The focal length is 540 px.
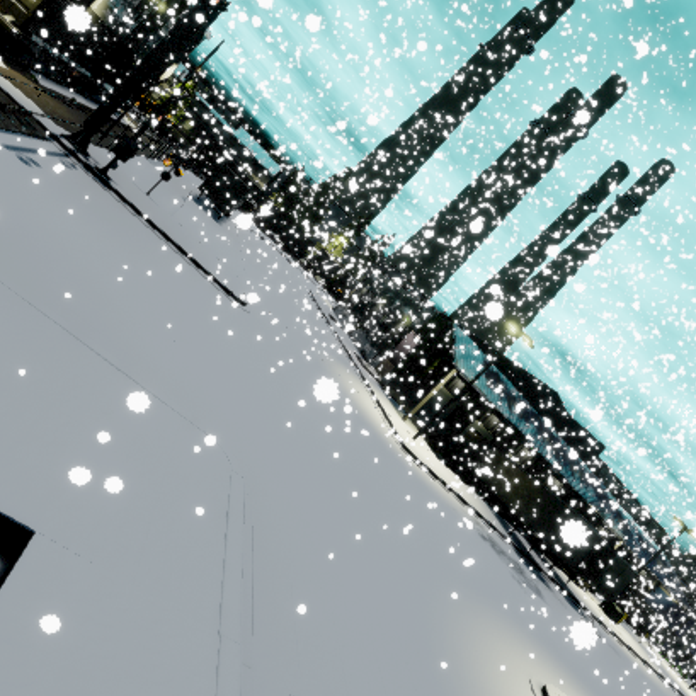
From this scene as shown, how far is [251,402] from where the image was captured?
16.3 meters

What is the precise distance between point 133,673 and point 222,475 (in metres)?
5.02

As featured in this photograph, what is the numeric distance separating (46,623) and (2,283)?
7.19m

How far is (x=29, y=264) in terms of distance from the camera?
1238 cm

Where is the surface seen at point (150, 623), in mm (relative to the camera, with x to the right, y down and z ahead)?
(-2176, 3125, 6245)

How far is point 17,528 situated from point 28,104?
23.5 meters

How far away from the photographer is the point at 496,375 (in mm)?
43643

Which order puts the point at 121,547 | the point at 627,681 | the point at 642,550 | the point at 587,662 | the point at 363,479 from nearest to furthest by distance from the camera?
the point at 121,547 → the point at 363,479 → the point at 587,662 → the point at 627,681 → the point at 642,550

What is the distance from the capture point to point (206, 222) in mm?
40273

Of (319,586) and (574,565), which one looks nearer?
(319,586)

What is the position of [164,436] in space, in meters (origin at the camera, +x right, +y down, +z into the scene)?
(-3.20, 1.62, 10.04)

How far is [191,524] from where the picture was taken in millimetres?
8423

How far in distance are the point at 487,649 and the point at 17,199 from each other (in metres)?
17.4

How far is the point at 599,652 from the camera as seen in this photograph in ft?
91.8

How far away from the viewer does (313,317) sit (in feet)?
162

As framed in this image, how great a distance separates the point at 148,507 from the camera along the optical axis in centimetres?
799

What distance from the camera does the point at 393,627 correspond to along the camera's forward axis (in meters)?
11.5

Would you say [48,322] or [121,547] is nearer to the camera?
[121,547]

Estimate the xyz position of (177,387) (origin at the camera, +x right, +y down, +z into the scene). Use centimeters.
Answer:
(-385, 97, 1310)

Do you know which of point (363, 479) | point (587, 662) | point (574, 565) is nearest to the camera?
point (363, 479)

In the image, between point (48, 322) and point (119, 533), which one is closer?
point (119, 533)

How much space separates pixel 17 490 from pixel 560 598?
1345 inches

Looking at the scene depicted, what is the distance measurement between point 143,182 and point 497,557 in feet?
94.9
